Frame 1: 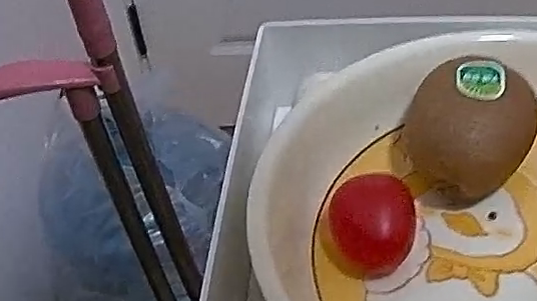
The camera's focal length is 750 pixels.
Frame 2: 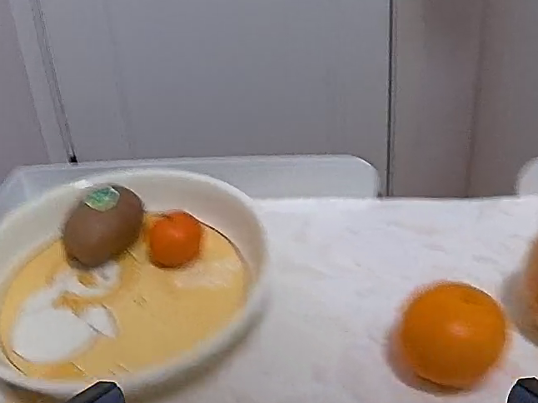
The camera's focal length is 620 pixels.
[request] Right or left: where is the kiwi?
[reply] left
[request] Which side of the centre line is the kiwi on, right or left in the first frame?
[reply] right
